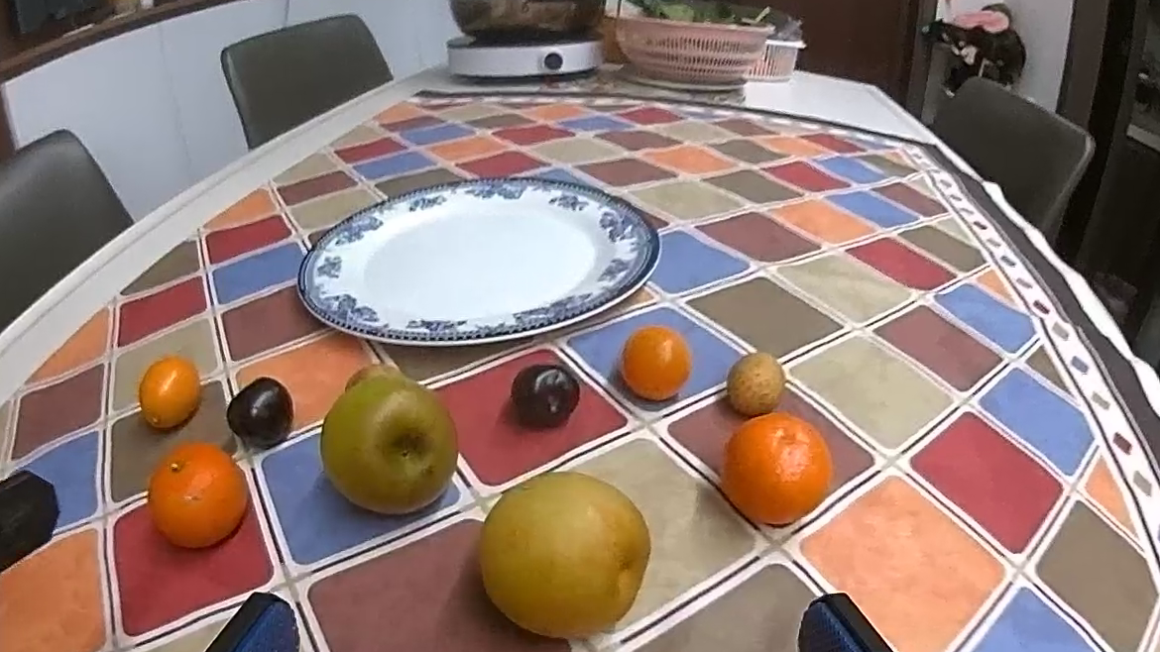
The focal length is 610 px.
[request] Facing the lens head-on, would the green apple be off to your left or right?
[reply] right
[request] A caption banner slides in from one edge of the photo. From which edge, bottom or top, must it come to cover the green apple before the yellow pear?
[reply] top
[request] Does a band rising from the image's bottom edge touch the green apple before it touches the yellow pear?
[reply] no
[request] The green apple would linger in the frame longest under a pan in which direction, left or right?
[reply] left
